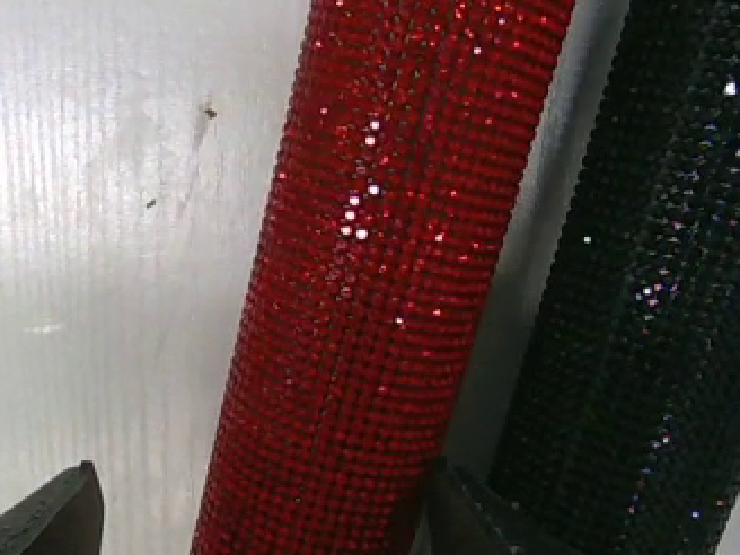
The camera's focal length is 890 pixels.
The front-to-back separation from the point at (438,251) back to the point at (5,262) is 52 millimeters.
In camera coordinates, the point at (190,495) has a depth of 180 millimeters.
The depth of the point at (497,127) is 125 millimeters.
